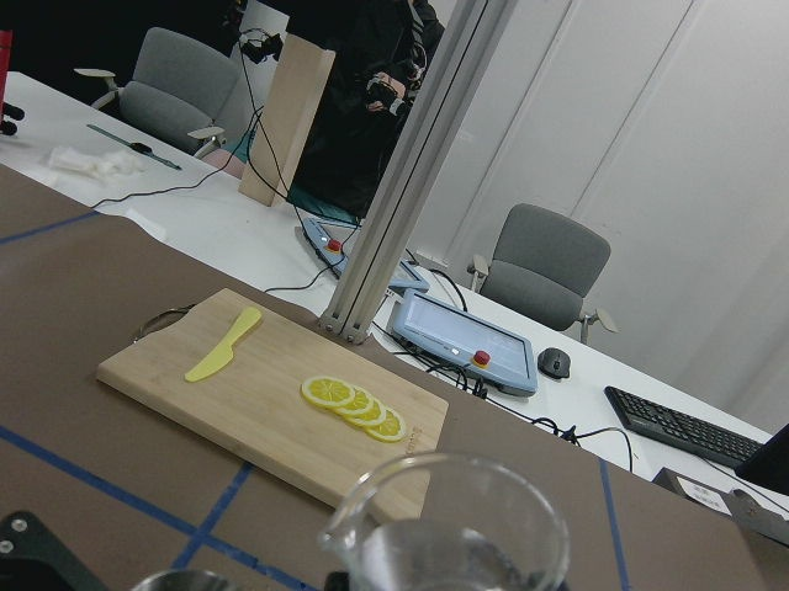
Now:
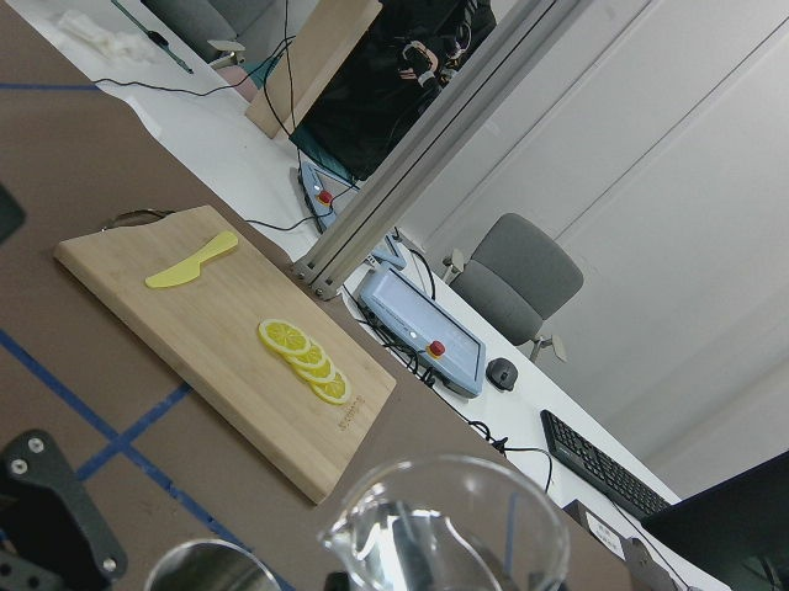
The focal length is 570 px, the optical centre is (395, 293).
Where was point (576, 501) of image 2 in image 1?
[664, 469]
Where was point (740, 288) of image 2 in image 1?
[770, 208]
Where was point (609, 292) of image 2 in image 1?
[640, 251]
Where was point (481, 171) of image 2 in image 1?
[478, 173]
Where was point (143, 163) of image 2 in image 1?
[156, 267]
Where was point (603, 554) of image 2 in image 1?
[706, 514]
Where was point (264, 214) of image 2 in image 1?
[281, 279]
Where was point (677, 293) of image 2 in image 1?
[708, 232]
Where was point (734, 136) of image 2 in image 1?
[714, 63]
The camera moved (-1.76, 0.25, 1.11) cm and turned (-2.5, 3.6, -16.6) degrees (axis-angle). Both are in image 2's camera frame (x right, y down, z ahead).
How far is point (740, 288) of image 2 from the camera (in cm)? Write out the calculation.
Same point in image 1: (770, 208)
Lens distortion: small
Without the rotation = (770, 208) rotated by (2.5, -3.6, 16.6) degrees = (734, 289)
Shift in x = 734 − 740 = -6 px, too small to triangulate
Estimated depth ≈ 248.9 cm
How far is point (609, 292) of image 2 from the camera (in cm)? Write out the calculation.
Same point in image 1: (640, 251)
Lens distortion: small
Without the rotation = (640, 251) rotated by (2.5, -3.6, 16.6) degrees = (605, 293)
Shift in x = 605 − 609 = -4 px, too small to triangulate
Estimated depth ≈ 262.6 cm
